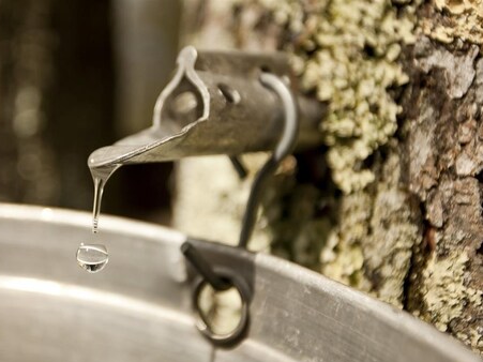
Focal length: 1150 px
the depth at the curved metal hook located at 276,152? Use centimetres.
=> 23.9 cm
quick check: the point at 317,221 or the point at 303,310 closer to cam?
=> the point at 303,310
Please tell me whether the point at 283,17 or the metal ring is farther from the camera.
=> the point at 283,17
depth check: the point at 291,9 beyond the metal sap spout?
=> yes
